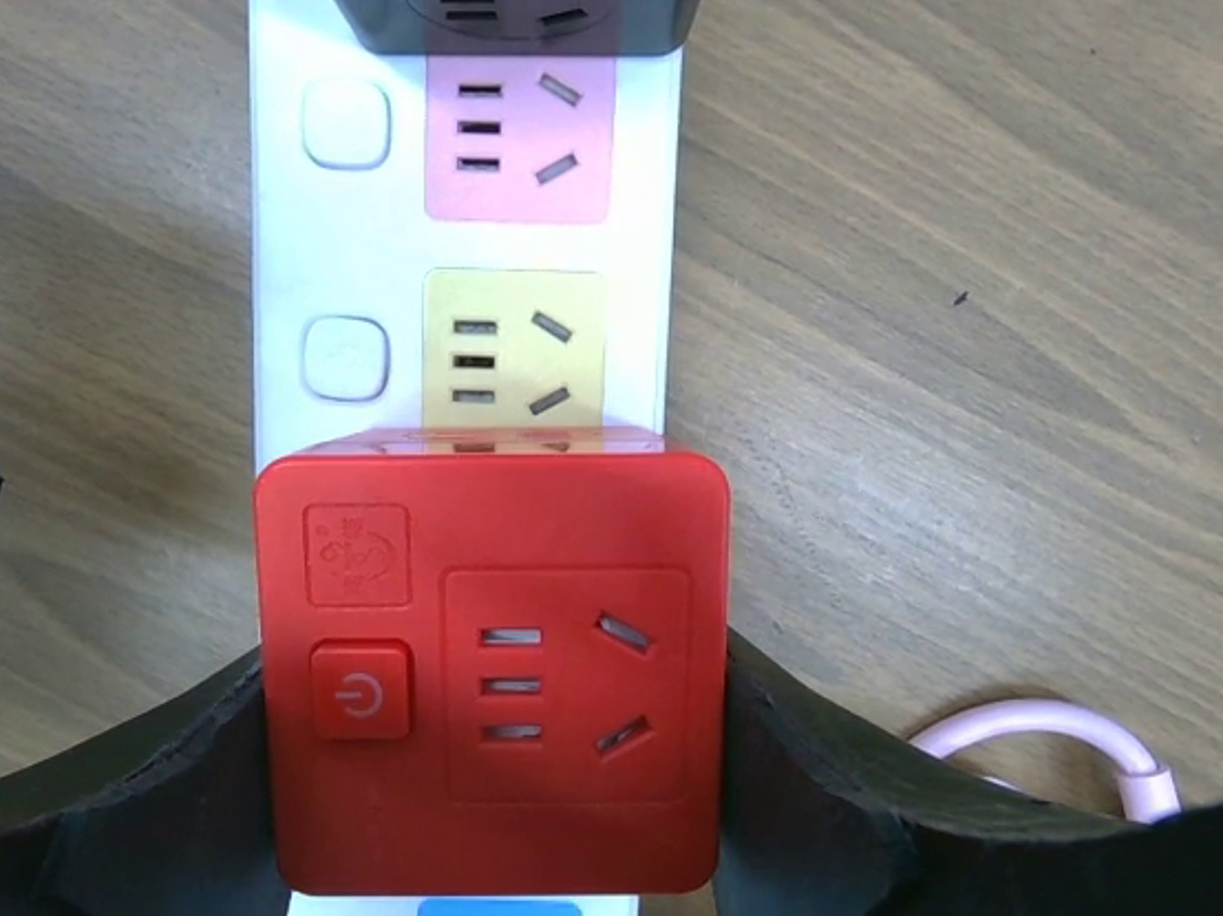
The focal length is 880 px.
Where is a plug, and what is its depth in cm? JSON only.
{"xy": [495, 603], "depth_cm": 10.6}
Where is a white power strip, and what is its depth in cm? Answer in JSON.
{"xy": [347, 243], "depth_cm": 15.7}
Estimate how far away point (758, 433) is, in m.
0.192
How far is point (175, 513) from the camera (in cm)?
19.8
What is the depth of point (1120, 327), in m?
0.187
